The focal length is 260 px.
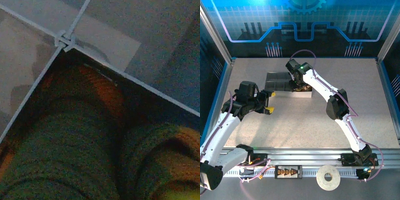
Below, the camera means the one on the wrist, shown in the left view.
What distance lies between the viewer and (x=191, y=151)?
0.280 feet

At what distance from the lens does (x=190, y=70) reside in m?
0.150

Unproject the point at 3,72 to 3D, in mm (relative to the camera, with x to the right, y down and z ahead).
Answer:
(-66, -19, 166)

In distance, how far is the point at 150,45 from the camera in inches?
6.81

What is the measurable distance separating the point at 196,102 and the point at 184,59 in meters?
0.040

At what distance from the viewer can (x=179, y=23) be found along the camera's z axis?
0.566 ft

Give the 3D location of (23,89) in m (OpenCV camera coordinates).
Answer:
(-0.052, -0.007, 0.170)

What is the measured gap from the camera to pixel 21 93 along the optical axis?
0.558ft

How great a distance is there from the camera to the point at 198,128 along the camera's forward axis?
0.112m

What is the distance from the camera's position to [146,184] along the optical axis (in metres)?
0.082

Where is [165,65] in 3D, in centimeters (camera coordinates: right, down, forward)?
(4.2, -2.3, 17.7)

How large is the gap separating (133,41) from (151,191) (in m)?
0.112

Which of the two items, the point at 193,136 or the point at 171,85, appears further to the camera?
the point at 171,85

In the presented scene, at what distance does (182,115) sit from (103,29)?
0.081 meters

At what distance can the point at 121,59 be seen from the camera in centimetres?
17.3

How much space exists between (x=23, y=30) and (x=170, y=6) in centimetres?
9.6

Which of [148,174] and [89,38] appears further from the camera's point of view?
[89,38]

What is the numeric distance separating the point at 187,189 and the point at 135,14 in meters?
0.118

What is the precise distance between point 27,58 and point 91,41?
1.73 inches

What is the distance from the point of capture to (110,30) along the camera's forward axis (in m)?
0.167

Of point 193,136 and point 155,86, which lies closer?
point 193,136
